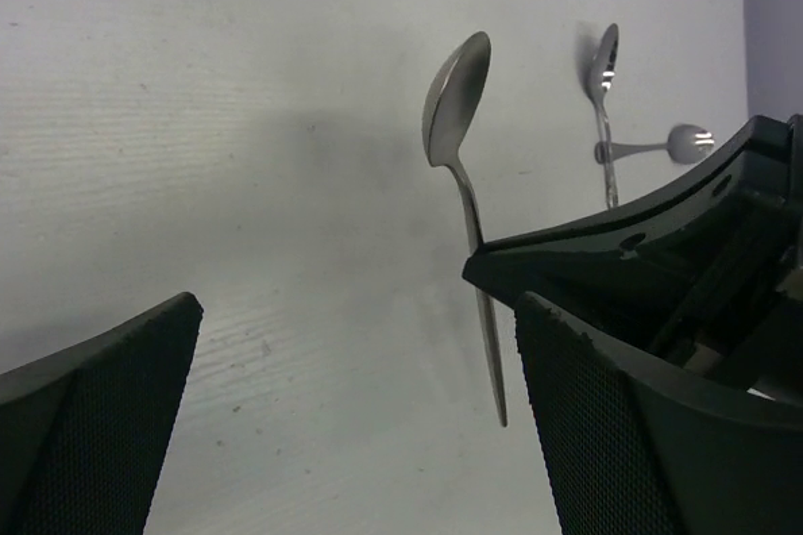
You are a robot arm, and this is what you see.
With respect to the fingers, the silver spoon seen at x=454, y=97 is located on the right.
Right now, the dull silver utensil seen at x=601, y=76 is 31.7 centimeters from the gripper tips.
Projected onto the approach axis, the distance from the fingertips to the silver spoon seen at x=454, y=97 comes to 7.7 centimeters.
